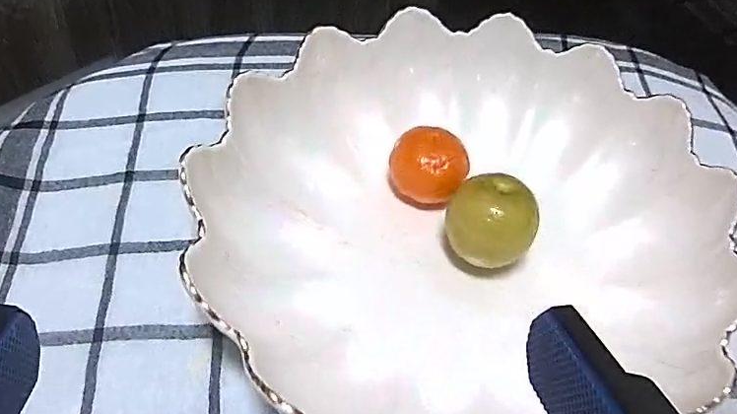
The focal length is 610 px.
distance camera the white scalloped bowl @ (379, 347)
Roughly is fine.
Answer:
Its depth is about 27 centimetres.
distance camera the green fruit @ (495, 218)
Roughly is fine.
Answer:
Its depth is about 28 centimetres.
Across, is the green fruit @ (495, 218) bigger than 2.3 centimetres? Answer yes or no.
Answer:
Yes.
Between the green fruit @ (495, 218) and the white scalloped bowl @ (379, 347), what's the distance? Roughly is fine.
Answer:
They're about 8 centimetres apart.
